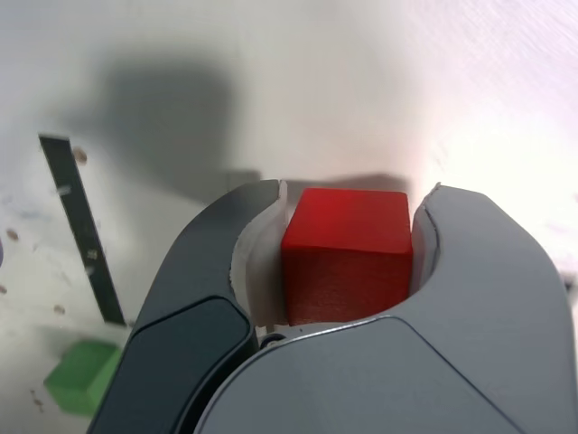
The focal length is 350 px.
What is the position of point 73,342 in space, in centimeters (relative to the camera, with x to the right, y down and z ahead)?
(-18.2, 10.6, 29.9)

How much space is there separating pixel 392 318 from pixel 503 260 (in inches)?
1.16

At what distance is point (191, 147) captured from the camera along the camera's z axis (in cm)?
17.7

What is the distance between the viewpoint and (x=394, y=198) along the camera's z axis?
0.427 ft

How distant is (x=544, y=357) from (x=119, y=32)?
0.607 feet

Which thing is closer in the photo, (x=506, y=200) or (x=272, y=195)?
(x=272, y=195)

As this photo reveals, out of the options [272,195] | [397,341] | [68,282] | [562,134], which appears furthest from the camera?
[68,282]

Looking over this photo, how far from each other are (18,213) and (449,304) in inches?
10.55

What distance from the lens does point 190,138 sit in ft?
0.57

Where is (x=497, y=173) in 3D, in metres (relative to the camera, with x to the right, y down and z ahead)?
(0.090, -0.019, 0.150)

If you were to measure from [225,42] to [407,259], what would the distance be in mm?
114

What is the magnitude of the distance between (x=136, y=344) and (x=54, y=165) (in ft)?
0.59

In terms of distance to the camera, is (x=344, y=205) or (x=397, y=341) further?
(x=344, y=205)

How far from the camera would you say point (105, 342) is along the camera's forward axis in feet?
0.94

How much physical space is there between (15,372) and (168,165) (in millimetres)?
325

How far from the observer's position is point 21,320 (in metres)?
0.30

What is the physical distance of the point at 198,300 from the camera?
0.246 feet

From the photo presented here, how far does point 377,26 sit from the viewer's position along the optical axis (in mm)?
132

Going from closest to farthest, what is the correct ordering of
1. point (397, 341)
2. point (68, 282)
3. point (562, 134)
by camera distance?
point (397, 341), point (562, 134), point (68, 282)

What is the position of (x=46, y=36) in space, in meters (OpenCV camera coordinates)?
(-0.113, -0.085, 0.165)

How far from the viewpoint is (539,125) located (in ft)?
0.45

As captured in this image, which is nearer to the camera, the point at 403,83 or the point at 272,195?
the point at 272,195

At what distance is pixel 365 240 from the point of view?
0.11 meters
